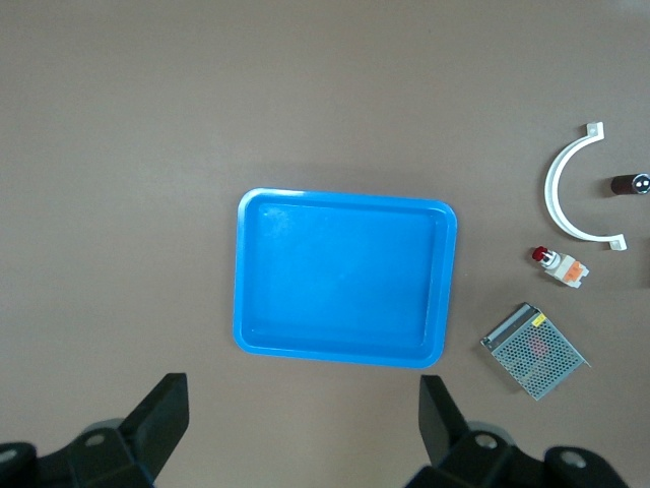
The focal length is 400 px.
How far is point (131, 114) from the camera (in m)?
0.615
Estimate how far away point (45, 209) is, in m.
0.637
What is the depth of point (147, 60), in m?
0.605
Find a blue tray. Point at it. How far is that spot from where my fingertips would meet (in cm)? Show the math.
Where the fingertips would meet: at (303, 397), depth ≈ 16.4 cm
Blue tray: at (343, 275), depth ≈ 63.4 cm
Ahead = object depth − fingertip depth = 63.4 − 16.4 = 47.0 cm
Right of the fingertips ≈ 3.5 cm
Down from the fingertips ≈ -2.0 cm
Distance = √(ahead² + right² + down²) = √(47.0² + 3.5² + (-2.0)²) = 47.2 cm
